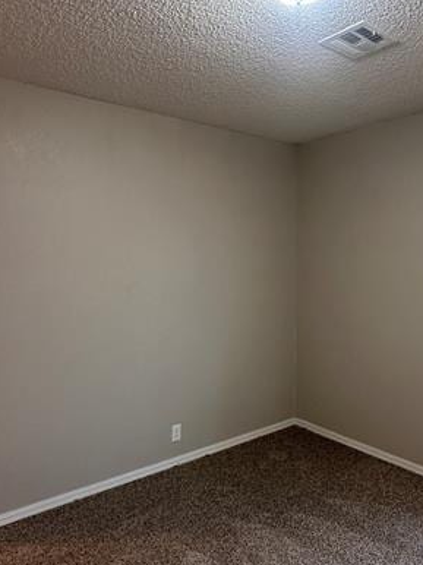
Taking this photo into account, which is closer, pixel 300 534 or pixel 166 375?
pixel 300 534

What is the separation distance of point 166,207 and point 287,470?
80.8 inches

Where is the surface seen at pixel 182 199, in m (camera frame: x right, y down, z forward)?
(-0.19, -0.61, 3.56)

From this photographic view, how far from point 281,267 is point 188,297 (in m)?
0.97

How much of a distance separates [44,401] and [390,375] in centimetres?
233

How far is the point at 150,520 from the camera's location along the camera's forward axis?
9.46 ft

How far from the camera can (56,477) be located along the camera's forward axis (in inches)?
124

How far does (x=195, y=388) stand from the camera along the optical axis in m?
3.70

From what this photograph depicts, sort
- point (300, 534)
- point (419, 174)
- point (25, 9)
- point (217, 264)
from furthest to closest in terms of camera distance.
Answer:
point (217, 264), point (419, 174), point (300, 534), point (25, 9)

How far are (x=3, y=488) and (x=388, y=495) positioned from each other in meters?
2.29

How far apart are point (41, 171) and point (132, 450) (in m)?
1.91

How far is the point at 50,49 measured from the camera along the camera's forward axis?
2.43 meters

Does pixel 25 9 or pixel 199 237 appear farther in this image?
pixel 199 237

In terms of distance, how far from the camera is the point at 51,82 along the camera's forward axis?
114 inches

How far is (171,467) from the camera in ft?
11.7

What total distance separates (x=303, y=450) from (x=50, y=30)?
321cm

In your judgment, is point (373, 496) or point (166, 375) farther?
point (166, 375)

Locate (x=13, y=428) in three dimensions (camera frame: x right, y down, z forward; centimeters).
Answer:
(-111, 83, 300)

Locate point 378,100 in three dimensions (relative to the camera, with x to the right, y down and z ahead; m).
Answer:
(1.07, -1.16, 2.93)

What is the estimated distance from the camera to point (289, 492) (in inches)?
122

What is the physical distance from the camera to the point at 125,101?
10.4ft

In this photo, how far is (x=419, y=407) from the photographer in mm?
3236

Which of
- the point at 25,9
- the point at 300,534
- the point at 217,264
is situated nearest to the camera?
the point at 25,9
